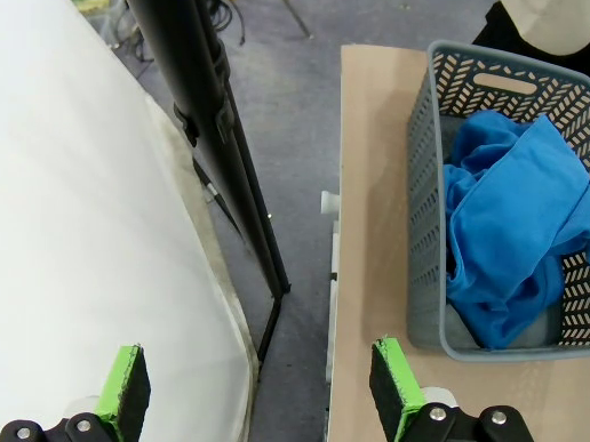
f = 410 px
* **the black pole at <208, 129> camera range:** 229 millimetres
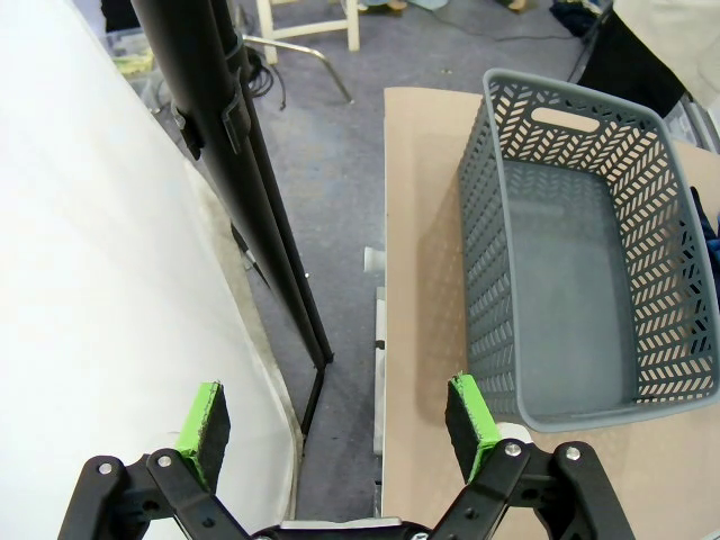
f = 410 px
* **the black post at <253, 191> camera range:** 222 millimetres
